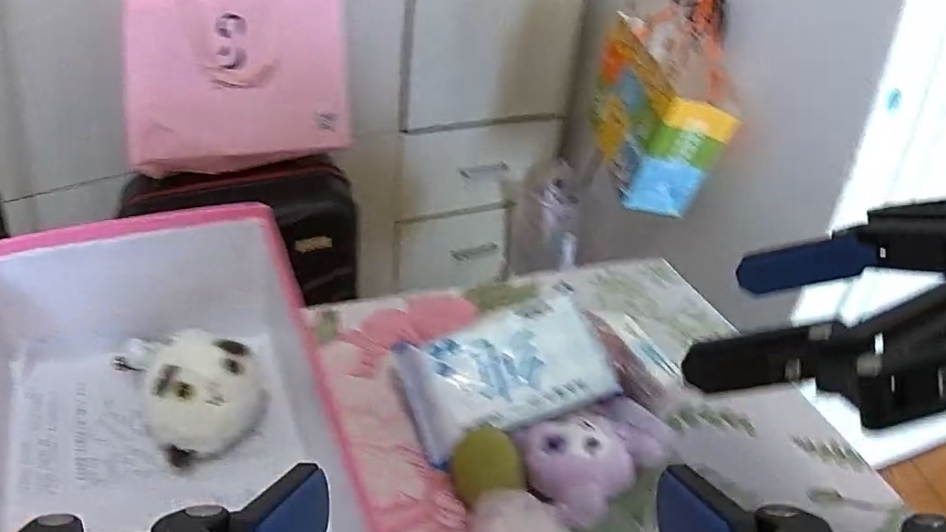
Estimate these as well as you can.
**Camera's view: is leftward or rightward the way to push the purple plush at <575, 462> so it ends up touching the panda plush at <201, 398>?
A: rightward
B: leftward**
B

**Would shifting the green-headed doll at <488, 466> a little to the left in the picture bring it closer to the panda plush at <201, 398> there?
A: no
B: yes**
B

